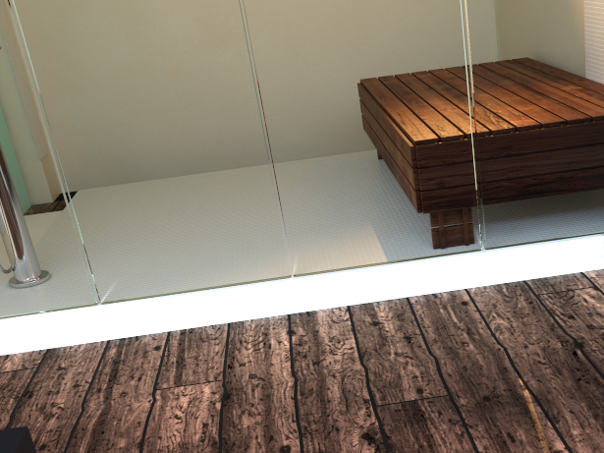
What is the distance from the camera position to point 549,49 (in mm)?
2837

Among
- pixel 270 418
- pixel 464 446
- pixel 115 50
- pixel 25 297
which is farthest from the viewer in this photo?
pixel 25 297

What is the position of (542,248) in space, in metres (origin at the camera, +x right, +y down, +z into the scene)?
(0.85, 0.08, 3.04)

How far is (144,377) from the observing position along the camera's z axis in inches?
108

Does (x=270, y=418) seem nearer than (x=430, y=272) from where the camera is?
Yes

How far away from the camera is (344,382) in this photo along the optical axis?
8.30ft

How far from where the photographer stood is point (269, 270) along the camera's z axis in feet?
10.00

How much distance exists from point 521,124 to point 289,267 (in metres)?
0.93

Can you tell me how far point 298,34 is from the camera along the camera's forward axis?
2.79 metres

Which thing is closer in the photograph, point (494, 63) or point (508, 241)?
point (494, 63)

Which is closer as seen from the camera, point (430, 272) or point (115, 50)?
point (115, 50)

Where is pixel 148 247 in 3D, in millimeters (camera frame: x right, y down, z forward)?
(-520, 72, 2993)

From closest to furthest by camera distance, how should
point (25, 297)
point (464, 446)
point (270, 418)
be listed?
point (464, 446) → point (270, 418) → point (25, 297)

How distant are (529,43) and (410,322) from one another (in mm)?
990

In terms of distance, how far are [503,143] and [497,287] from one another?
0.51 m

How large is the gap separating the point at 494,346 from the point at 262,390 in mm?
716

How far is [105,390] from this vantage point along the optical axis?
2.70 meters

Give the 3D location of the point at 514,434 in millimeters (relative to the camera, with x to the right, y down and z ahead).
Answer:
(533, 523, 2138)

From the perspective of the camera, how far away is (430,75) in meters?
2.85

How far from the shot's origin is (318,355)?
2.73 meters

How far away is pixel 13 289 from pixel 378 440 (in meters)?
1.48

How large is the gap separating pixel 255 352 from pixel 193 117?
78 centimetres

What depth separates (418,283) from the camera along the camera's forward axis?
3.06m
